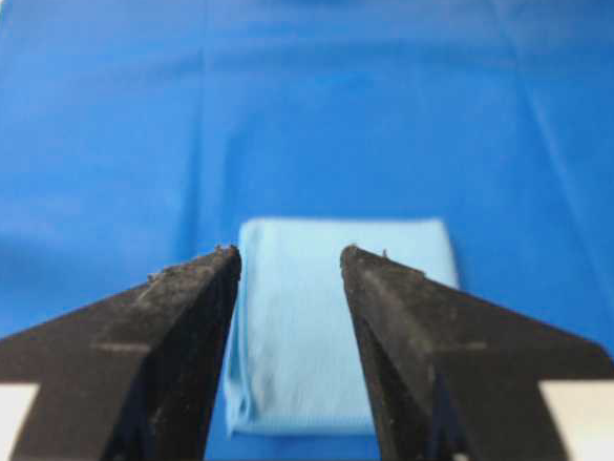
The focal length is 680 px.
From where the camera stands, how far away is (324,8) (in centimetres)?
65.7

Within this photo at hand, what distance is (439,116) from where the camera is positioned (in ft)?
1.832

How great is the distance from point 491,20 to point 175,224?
364mm

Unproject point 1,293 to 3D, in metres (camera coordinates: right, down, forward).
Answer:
(-0.204, 0.042, 0.451)

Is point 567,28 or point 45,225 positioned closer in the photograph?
point 45,225

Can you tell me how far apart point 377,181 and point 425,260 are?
8.8cm

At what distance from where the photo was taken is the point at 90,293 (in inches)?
17.70

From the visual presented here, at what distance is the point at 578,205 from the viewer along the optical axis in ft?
1.623

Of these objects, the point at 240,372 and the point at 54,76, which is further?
the point at 54,76

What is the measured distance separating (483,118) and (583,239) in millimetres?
137

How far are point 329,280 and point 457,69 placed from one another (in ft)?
0.853

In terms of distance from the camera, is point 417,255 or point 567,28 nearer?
point 417,255

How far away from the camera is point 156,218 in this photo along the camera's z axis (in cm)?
49.0

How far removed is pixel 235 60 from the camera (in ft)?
1.989

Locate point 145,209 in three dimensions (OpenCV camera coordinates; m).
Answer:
(-0.118, -0.015, 0.496)

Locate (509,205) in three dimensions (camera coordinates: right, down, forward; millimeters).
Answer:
(146, -18, 496)

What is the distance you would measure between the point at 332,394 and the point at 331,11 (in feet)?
1.320

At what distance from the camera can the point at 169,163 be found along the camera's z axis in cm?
52.6

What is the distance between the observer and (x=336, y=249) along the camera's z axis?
1.496ft

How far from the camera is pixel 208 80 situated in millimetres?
589

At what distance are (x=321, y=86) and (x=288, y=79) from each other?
0.031 meters
